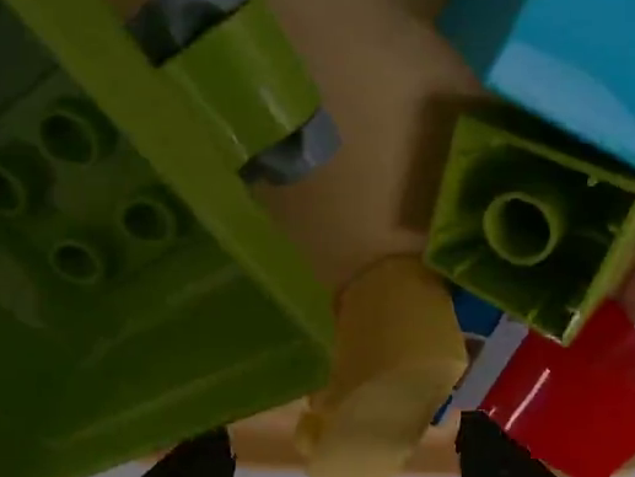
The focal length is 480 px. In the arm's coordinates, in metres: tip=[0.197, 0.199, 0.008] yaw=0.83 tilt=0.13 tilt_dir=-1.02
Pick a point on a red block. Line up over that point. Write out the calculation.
Red block: pixel (593, 390)
Going straight down, the gripper lands at: (347, 426)
Offset right in the image ≈ 0.052 m
Offset up in the image ≈ 0.002 m
Image right, in the arm's axes = (cos(yaw), sin(yaw)) = (cos(0.83), sin(0.83)) = (0.675, 0.738)
Image up, in the arm's axes = (-sin(yaw), cos(yaw)) = (-0.738, 0.675)
Move = offset right · image right + offset up · image up = 0.052 · (0.675, 0.738) + 0.002 · (-0.738, 0.675) = (0.034, 0.040) m
New position = tip + move = (0.197, 0.199) + (0.034, 0.040) = (0.231, 0.239) m
Length of the move = √(0.034² + 0.040²) = 0.052 m
Already lined up (within 0.02 m)? 0.052 ≥ 0.02, so no
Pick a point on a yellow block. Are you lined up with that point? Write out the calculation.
Yellow block: pixel (386, 368)
Going straight down, the gripper lands at: (347, 426)
Offset right in the image ≈ 0.008 m
Offset up in the image ≈ 0.015 m
Image right, in the arm's axes = (cos(yaw), sin(yaw)) = (cos(0.83), sin(0.83)) = (0.675, 0.738)
Image up, in the arm's axes = (-sin(yaw), cos(yaw)) = (-0.738, 0.675)
Move = offset right · image right + offset up · image up = 0.008 · (0.675, 0.738) + 0.015 · (-0.738, 0.675) = (-0.006, 0.016) m
New position = tip + move = (0.197, 0.199) + (-0.006, 0.016) = (0.191, 0.215) m
Length of the move = √((-0.006)² + 0.016²) = 0.017 m
Lined up (within 0.02 m)? 0.017 < 0.02, so yes
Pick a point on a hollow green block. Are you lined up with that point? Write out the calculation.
Hollow green block: pixel (531, 230)
Going straight down, the gripper lands at: (347, 426)
Offset right in the image ≈ 0.034 m
Offset up in the image ≈ 0.039 m
Image right, in the arm's axes = (cos(yaw), sin(yaw)) = (cos(0.83), sin(0.83)) = (0.675, 0.738)
Image up, in the arm's axes = (-sin(yaw), cos(yaw)) = (-0.738, 0.675)
Move = offset right · image right + offset up · image up = 0.034 · (0.675, 0.738) + 0.039 · (-0.738, 0.675) = (-0.006, 0.051) m
New position = tip + move = (0.197, 0.199) + (-0.006, 0.051) = (0.191, 0.250) m
Length of the move = √((-0.006)² + 0.051²) = 0.051 m
Lined up (within 0.02 m)? 0.051 ≥ 0.02, so no
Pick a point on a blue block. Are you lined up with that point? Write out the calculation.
Blue block: pixel (611, 73)
Going straight down, the gripper lands at: (347, 426)
Offset right in the image ≈ 0.033 m
Offset up in the image ≈ 0.069 m
Image right, in the arm's axes = (cos(yaw), sin(yaw)) = (cos(0.83), sin(0.83)) = (0.675, 0.738)
Image up, in the arm's axes = (-sin(yaw), cos(yaw)) = (-0.738, 0.675)
Move = offset right · image right + offset up · image up = 0.033 · (0.675, 0.738) + 0.069 · (-0.738, 0.675) = (-0.029, 0.071) m
New position = tip + move = (0.197, 0.199) + (-0.029, 0.071) = (0.168, 0.270) m
Length of the move = √((-0.029)² + 0.071²) = 0.077 m
Lined up (within 0.02 m)? 0.077 ≥ 0.02, so no
